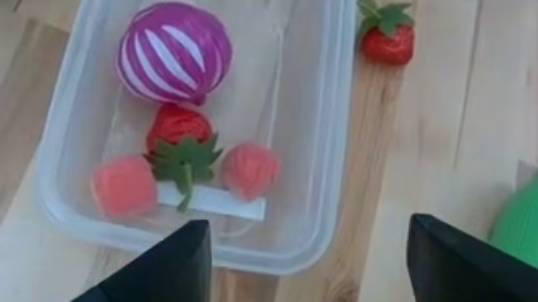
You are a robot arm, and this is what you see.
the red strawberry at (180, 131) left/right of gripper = left
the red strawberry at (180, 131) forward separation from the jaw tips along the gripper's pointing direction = 12.8 cm
